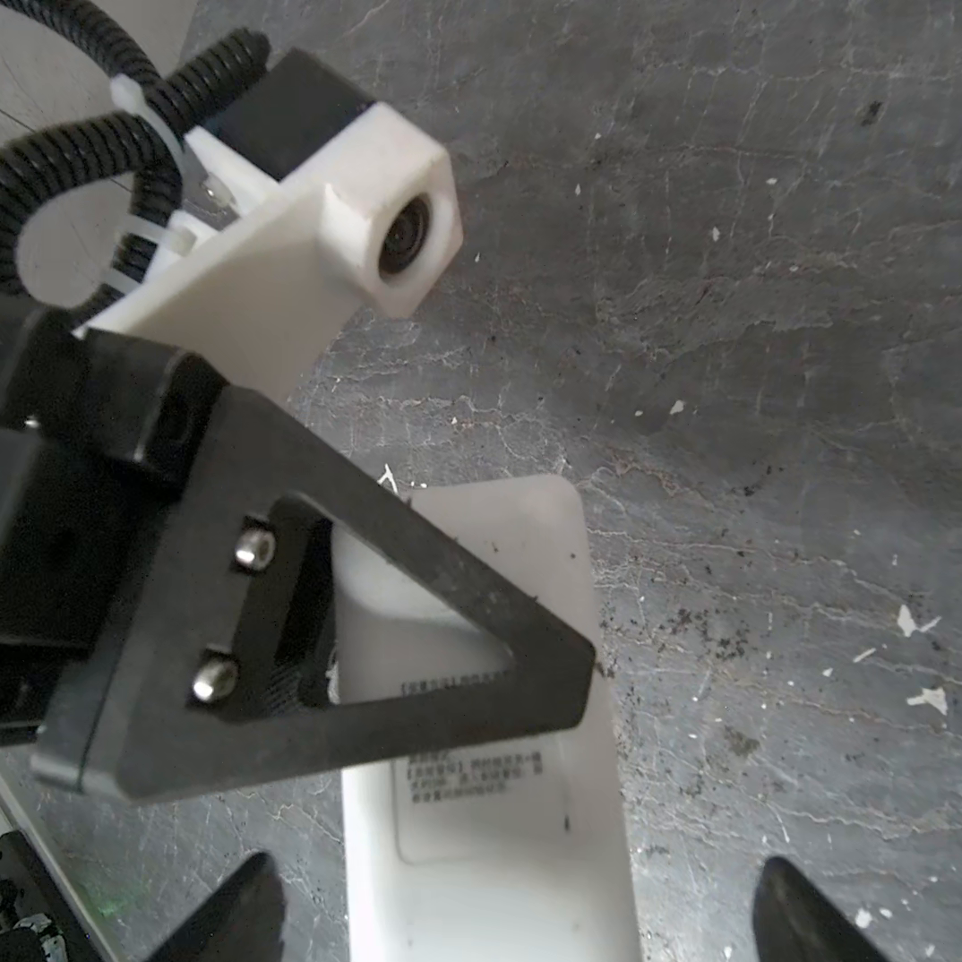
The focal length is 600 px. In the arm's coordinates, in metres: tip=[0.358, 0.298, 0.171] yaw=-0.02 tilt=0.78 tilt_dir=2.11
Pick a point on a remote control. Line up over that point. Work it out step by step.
Remote control: pixel (488, 885)
Going straight down, the gripper lands at: (556, 853)
Gap right in the picture ≈ -0.011 m
Gap up in the picture ≈ -0.005 m
Picture right, in the arm's axes = (cos(yaw), sin(yaw)) = (cos(-0.02), sin(-0.02)) = (1.000, -0.020)
Picture up, in the arm's axes = (-sin(yaw), cos(yaw)) = (0.020, 1.000)
Move = gap right × picture right + gap up × picture up = -0.011 × (1.000, -0.020) + (-0.005) × (0.020, 1.000) = (-0.011, -0.005) m
New position = tip + move = (0.358, 0.298) + (-0.011, -0.005) = (0.347, 0.293) m
Length of the move = √((-0.011)² + (-0.005)²) = 0.012 m
Lined up before the move (within 0.02 m)? 0.012 < 0.02, so yes
